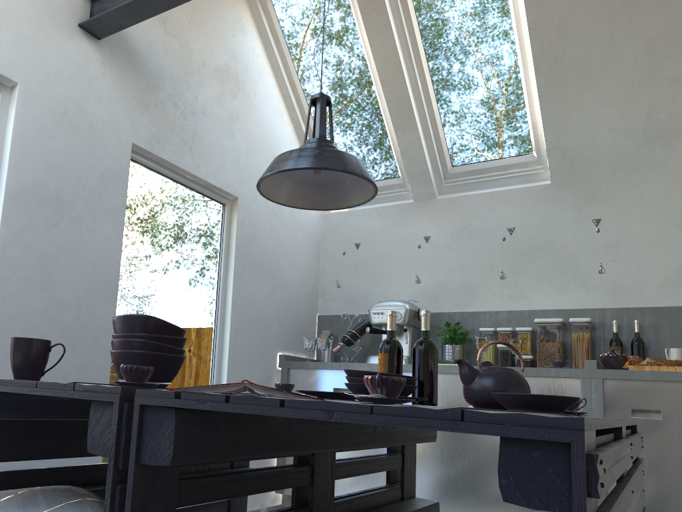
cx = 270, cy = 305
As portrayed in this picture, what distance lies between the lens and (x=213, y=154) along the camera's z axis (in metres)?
3.82

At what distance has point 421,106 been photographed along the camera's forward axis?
4155 millimetres

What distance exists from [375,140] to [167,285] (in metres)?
2.15

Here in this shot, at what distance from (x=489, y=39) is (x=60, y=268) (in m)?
3.06

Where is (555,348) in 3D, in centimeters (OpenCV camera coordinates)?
(182, 27, 372)

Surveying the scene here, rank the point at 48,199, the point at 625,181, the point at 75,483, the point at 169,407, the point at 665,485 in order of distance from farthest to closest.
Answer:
the point at 625,181 → the point at 665,485 → the point at 48,199 → the point at 75,483 → the point at 169,407

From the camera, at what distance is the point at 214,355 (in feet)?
12.7

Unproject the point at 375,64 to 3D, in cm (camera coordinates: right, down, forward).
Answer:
(75, -167, 403)

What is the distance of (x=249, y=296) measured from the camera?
4091 mm

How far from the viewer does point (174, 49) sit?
355cm

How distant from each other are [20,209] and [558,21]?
10.4ft

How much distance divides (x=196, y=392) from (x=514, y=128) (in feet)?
12.2

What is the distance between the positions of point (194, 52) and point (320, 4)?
1072 mm

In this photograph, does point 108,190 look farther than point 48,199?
Yes

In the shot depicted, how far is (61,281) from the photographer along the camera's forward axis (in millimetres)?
2815

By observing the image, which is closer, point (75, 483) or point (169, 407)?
point (169, 407)

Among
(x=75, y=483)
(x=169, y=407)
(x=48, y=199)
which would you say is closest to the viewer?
(x=169, y=407)

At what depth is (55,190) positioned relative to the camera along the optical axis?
281 cm

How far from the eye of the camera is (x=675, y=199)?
359 cm

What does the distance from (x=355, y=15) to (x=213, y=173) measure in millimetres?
1508

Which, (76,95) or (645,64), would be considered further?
(645,64)

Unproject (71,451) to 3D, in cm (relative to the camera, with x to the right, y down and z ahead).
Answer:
(-66, 48, 194)

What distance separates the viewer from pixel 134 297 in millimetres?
3300
